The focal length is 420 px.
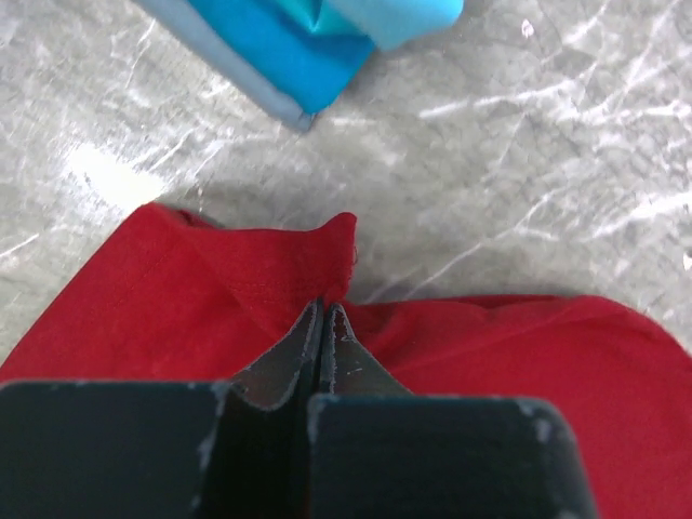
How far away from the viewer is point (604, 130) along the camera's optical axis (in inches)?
8.92

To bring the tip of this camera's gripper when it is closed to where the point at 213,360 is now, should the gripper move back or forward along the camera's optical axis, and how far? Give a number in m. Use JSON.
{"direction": "forward", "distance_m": 0.072}

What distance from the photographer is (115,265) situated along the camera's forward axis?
20.7 centimetres

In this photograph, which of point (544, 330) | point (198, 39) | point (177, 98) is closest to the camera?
point (198, 39)

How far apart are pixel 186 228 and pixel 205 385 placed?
0.599ft

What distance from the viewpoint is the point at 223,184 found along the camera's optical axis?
0.679 feet

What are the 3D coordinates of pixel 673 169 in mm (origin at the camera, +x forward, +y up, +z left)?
(239, 53, -188)

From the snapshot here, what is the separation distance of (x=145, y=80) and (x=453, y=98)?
0.479ft

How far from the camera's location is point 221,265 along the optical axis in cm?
19.7

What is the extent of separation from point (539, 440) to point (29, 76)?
0.768 feet

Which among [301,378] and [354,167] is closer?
[301,378]

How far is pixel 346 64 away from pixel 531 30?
0.109m

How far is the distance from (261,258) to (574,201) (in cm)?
17.6

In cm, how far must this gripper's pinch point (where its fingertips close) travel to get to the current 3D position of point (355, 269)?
8.2

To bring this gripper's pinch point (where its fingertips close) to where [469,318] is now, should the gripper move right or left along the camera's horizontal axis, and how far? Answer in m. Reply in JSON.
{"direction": "right", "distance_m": 0.076}

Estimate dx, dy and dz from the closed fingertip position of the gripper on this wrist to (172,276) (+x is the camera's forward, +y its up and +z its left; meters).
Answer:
(0.063, 0.011, 0.081)

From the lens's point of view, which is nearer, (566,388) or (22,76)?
(22,76)

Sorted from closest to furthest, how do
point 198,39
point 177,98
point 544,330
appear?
point 198,39 → point 177,98 → point 544,330

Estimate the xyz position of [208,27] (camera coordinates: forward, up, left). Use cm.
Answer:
(16.6, 9.3, 5.4)

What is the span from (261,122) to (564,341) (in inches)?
8.63

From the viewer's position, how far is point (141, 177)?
0.658 ft

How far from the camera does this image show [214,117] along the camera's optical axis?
19.7 cm

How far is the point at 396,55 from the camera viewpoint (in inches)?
7.91

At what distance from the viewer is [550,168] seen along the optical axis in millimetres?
229

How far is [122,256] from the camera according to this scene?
20.7cm

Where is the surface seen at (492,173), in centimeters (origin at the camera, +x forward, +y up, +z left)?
(22.5, 4.7, -7.9)
